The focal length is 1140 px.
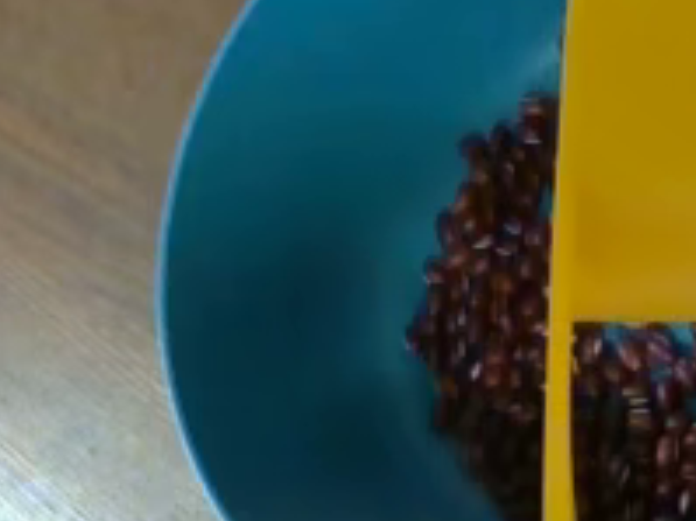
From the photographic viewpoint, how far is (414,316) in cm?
27.9

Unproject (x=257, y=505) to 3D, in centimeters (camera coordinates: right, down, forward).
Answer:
(-1.6, 4.6, 22.2)

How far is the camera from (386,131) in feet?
0.894

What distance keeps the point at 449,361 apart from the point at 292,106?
68 mm

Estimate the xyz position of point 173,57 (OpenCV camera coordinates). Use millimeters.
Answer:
(-55, -67, 396)

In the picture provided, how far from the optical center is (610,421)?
0.791ft

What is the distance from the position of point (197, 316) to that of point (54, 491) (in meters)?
0.160

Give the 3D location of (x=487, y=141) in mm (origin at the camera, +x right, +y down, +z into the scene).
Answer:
(35, -29, 277)

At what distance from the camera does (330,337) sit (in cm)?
26.5

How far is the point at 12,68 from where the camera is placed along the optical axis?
0.434m

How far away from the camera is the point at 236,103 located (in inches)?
9.75

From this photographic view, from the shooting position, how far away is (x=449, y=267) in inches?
10.76

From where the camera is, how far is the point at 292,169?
259mm

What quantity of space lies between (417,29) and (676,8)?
15.1 centimetres

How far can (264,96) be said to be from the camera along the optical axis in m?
0.250
